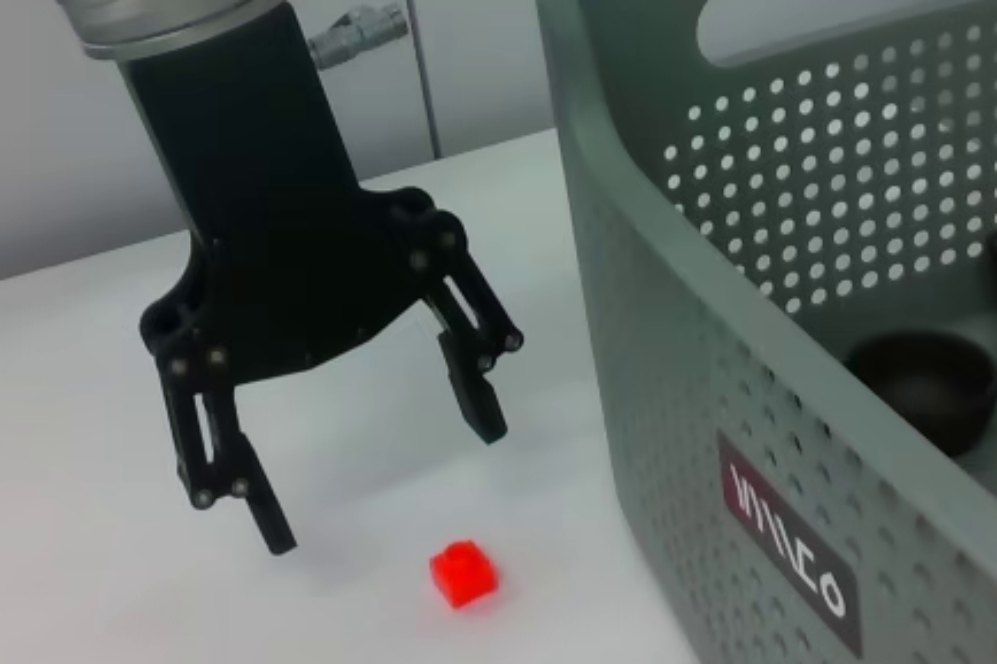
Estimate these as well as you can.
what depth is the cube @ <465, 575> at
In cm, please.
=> 42.7
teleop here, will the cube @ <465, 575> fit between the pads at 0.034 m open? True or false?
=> true
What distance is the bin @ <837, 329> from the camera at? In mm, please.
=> 492
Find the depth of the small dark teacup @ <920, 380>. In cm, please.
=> 46.4
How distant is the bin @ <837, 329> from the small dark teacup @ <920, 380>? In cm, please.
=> 3.7
